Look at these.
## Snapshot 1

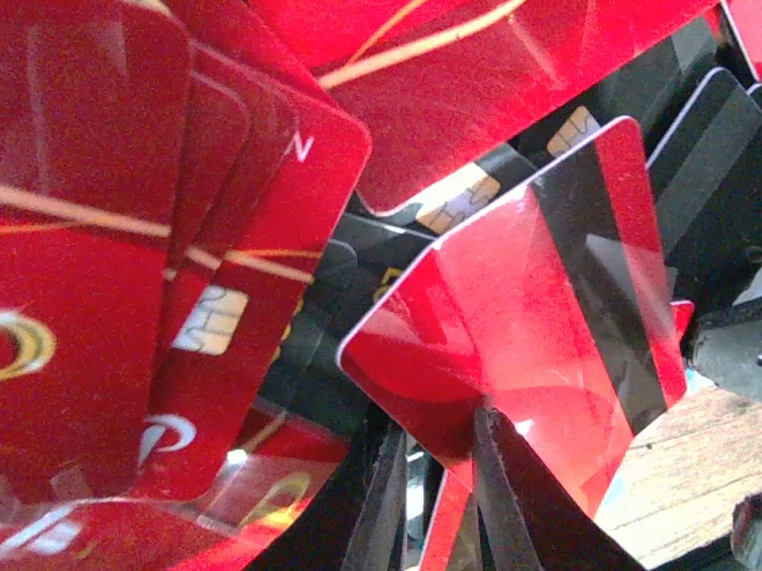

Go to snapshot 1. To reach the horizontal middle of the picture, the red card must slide right.
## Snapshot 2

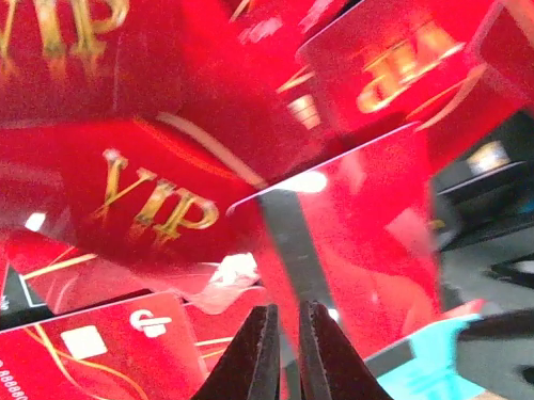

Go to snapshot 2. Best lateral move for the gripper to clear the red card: right.
